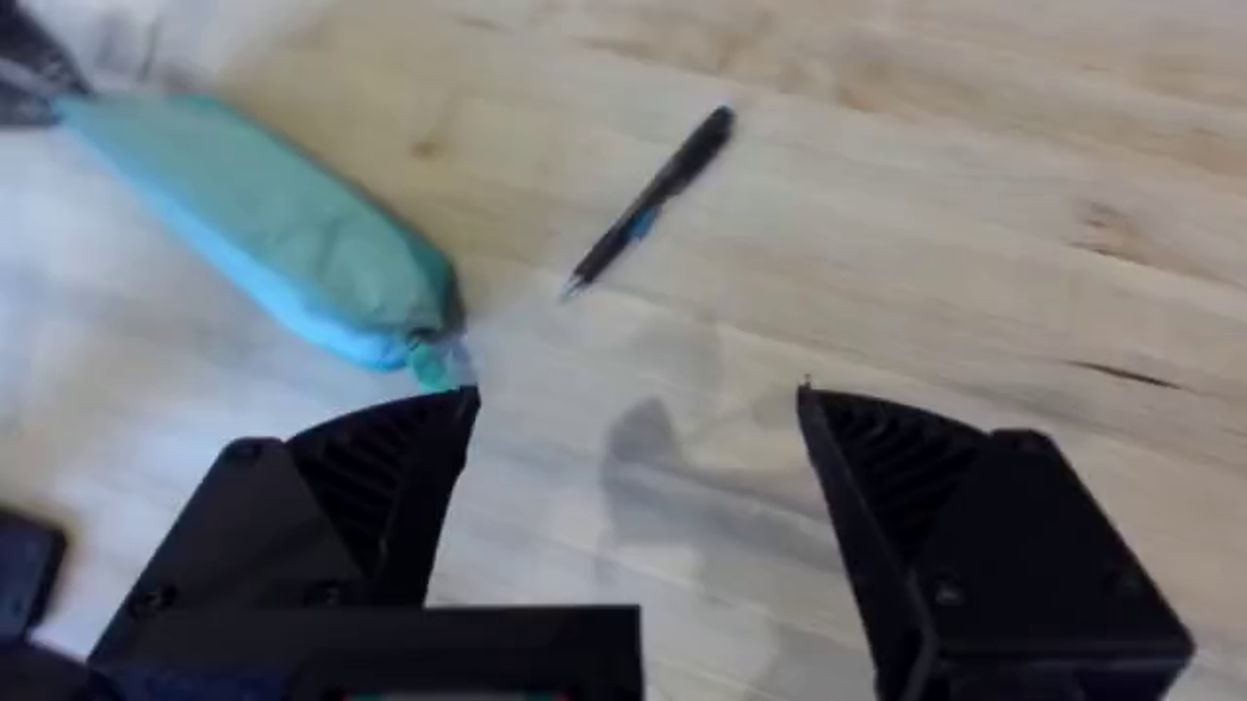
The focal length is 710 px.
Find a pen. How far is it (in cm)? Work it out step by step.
Location: (649, 199)
Edge pixels: (571, 294), (732, 112)
Span in pixels = √((732 - 571)² + (294 - 112)²) = 243 px
True span ≈ 13.9 cm
Distance = focal length · true span / span in pixels = 710 · 13.9 / 243 = 40.6 cm
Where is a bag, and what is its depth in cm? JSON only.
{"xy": [264, 224], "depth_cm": 35.7}
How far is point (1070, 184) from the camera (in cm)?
38.2
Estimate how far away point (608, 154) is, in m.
0.42
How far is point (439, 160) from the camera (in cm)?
43.3
